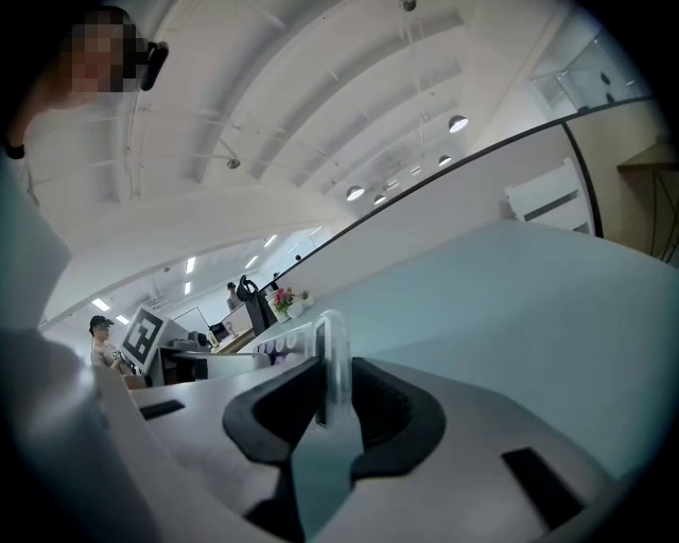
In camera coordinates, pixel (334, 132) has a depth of 310 cm.
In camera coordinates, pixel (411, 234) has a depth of 59 cm.
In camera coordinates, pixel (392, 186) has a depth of 560 cm.
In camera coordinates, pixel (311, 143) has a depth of 315 cm.
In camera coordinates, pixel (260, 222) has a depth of 312 cm.
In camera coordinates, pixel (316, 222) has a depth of 468 cm.
